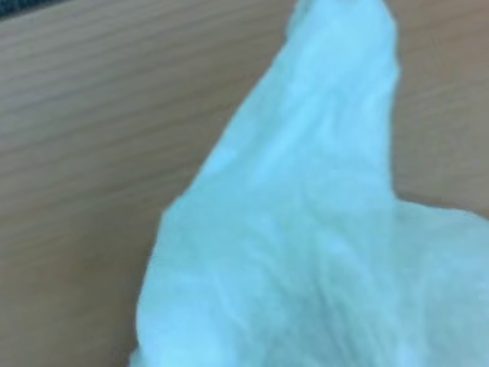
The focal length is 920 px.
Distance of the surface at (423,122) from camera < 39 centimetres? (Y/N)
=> Y.
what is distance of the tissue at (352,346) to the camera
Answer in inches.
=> 7.5
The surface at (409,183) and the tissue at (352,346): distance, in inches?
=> 1.6
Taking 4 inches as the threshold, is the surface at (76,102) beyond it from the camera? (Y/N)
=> Y.
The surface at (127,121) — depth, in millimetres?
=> 201
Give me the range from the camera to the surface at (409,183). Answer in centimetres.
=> 20.8
